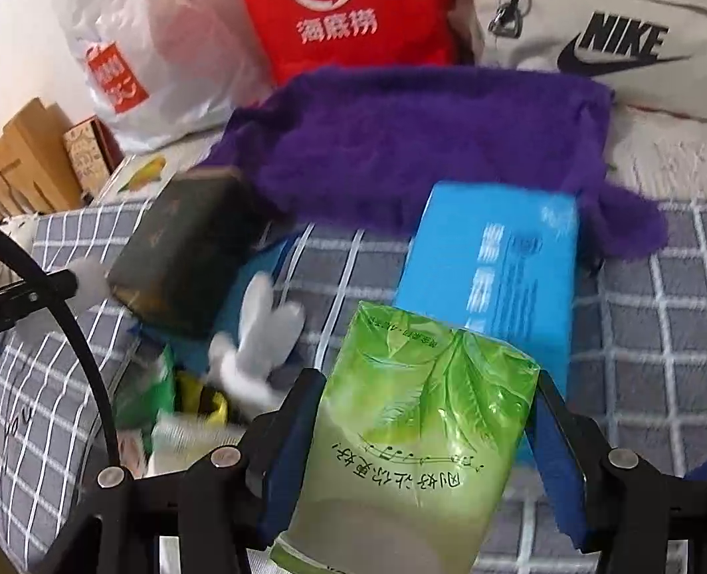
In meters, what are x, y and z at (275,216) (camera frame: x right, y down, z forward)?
(-0.066, -0.058, 0.334)

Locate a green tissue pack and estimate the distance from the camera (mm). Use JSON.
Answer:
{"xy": [410, 460], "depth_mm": 93}

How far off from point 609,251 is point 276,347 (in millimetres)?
223

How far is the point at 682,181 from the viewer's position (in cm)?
25.5

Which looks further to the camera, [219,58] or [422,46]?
[219,58]

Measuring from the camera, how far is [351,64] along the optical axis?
16.63 inches

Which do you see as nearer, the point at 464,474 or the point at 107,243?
the point at 464,474

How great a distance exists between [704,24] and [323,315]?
0.46 meters

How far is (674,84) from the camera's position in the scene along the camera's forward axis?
0.28 meters

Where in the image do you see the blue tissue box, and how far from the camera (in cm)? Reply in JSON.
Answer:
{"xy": [493, 267], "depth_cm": 18.7}

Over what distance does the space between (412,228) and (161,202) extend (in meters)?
0.20

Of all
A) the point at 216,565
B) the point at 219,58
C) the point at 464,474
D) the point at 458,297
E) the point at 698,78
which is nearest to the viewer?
the point at 216,565

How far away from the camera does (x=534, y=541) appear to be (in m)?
0.15

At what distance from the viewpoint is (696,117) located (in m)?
0.30

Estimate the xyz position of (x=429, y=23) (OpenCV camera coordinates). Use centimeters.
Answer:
(6.8, -27.3, 35.5)

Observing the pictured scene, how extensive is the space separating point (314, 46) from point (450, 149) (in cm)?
22.6

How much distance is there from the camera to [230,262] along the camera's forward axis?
307mm

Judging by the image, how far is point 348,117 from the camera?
412 mm

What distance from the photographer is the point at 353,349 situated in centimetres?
10.9
